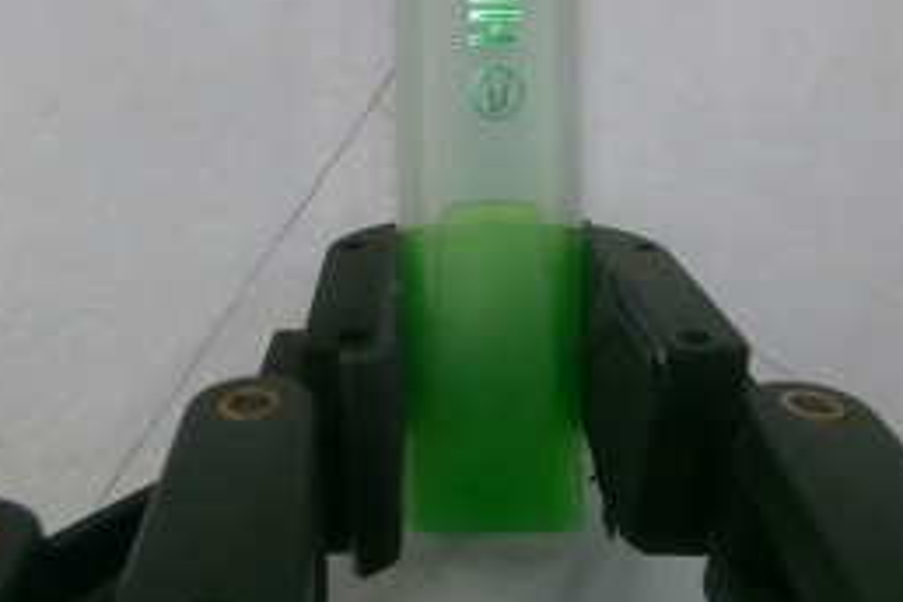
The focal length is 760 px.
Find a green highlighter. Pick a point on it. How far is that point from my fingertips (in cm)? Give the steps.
Where the fingertips would meet: at (471, 331), depth ~ 10.8 cm
Green highlighter: at (491, 215), depth ~ 9.1 cm
Forward = object depth - fingertip depth = 9.1 - 10.8 = -1.7 cm
Right of the fingertips ~ 0.2 cm
Down from the fingertips ~ -1.3 cm
Straight-line distance = sqrt(forward**2 + right**2 + down**2) = sqrt((-1.7)**2 + 0.2**2 + (-1.3)**2) = 2.1 cm
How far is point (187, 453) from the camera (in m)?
0.069
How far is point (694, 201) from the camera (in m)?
0.109
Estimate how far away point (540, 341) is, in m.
0.091
